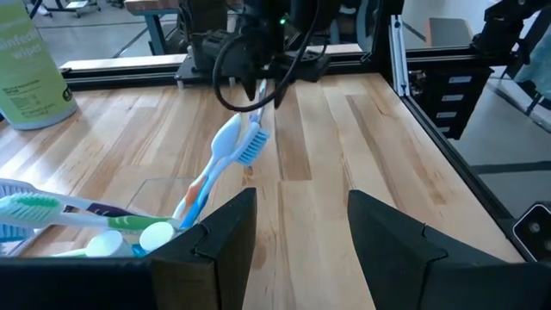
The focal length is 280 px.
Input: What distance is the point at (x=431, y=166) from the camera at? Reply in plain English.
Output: Along the camera's viewing axis, the point at (x=431, y=166) is 360 mm out.
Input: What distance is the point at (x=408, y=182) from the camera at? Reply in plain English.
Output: Along the camera's viewing axis, the point at (x=408, y=182) is 341 mm out.
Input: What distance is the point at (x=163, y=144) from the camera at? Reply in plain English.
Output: Along the camera's viewing axis, the point at (x=163, y=144) is 428 mm out.
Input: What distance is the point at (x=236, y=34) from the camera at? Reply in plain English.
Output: Along the camera's viewing axis, the point at (x=236, y=34) is 349 mm out.
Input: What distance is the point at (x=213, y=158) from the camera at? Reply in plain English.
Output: Along the camera's viewing axis, the point at (x=213, y=158) is 188 mm out.
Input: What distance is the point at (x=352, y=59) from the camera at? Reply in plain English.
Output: Along the camera's viewing axis, the point at (x=352, y=59) is 600 mm out.
